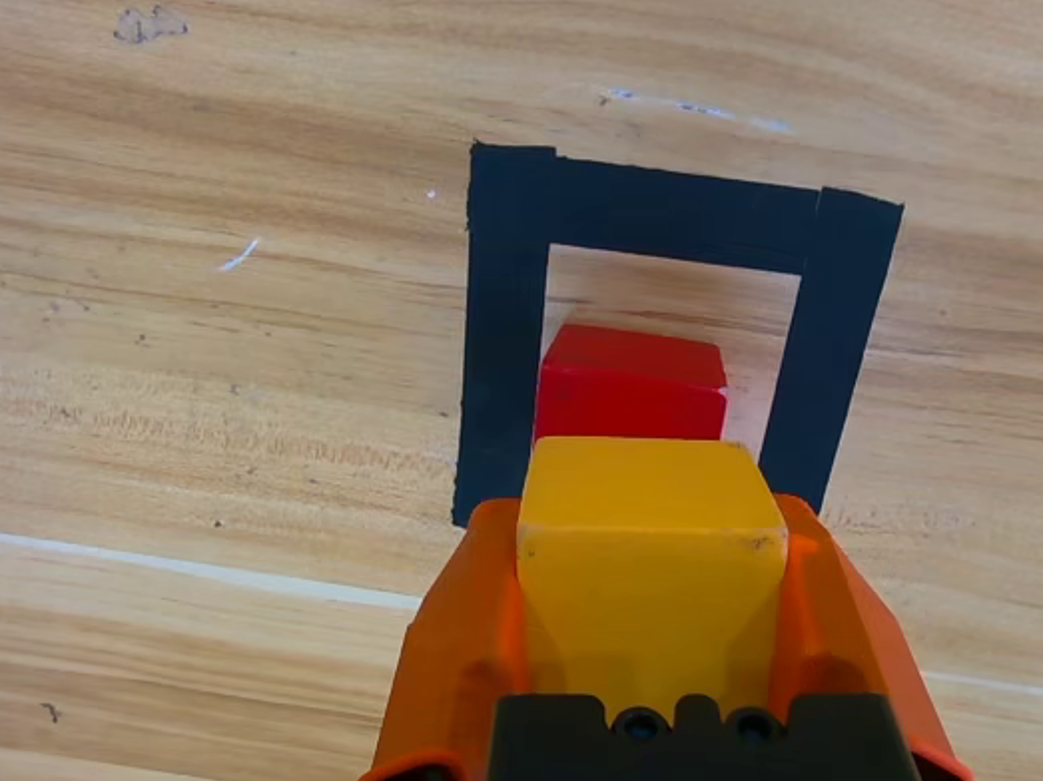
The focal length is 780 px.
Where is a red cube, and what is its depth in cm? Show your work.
Location: (633, 385)
Endpoints: (539, 384), (724, 378)
Size in pixels = √((724 − 539)² + (384 − 378)²) = 185 px
Actual size ≈ 4.0 cm
Depth = focal length × actual size ÷ size in pixels = 780 × 4.0 ÷ 185 = 16.9 cm
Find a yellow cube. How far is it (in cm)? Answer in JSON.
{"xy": [649, 554], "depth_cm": 11.5}
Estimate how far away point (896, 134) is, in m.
0.177
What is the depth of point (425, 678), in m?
0.100
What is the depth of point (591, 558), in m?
0.115
